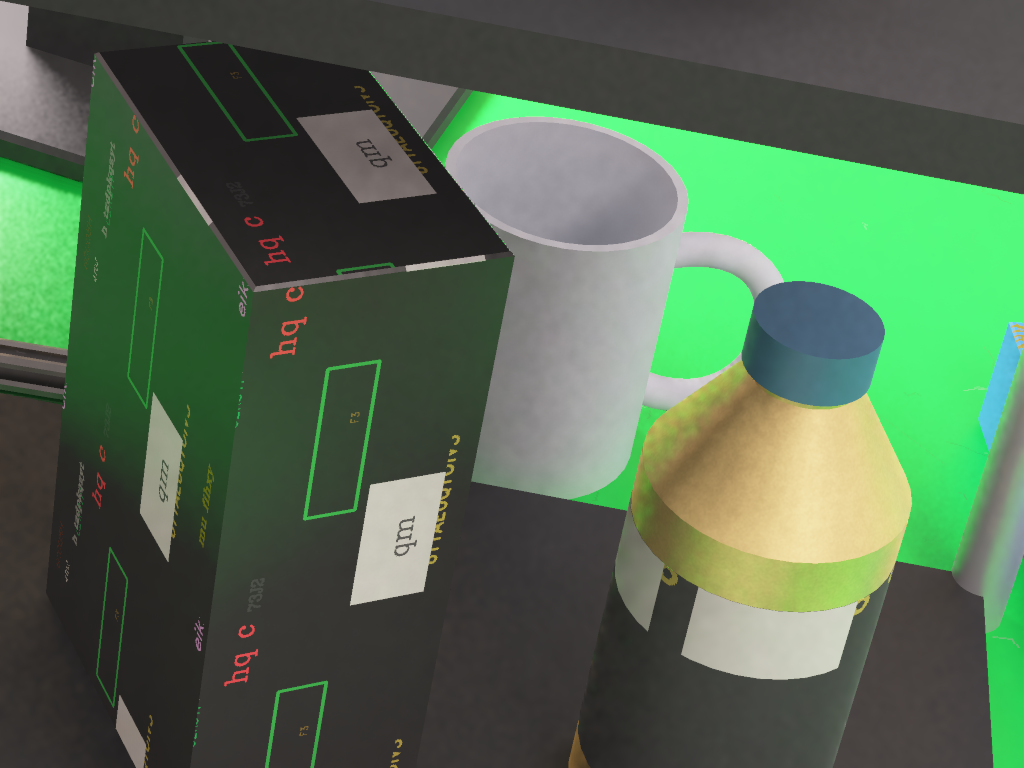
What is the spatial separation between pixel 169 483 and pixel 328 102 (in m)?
0.093

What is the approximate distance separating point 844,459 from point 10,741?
21.6 centimetres

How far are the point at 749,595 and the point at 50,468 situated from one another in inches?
8.98

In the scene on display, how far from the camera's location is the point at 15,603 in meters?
0.755

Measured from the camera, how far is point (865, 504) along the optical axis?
2.174 feet

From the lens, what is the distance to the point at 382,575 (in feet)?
2.191

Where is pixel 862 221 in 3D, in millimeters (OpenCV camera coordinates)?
(119, -55, 1001)

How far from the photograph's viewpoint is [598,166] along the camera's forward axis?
2.803 feet

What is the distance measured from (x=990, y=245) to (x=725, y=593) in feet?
1.208

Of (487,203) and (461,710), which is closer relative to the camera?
(461,710)

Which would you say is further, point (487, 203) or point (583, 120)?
point (583, 120)

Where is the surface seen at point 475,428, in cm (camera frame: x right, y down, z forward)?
(-0.8, 1.0, 65.3)

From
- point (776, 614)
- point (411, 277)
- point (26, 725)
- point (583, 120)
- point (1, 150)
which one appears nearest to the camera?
point (411, 277)

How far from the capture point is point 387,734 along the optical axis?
0.702 m

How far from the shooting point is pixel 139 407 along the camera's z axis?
67.3 centimetres

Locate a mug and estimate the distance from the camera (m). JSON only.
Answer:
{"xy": [581, 295], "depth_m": 0.805}

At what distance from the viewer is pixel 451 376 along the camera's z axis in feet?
2.099

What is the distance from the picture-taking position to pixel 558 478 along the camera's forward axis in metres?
0.843
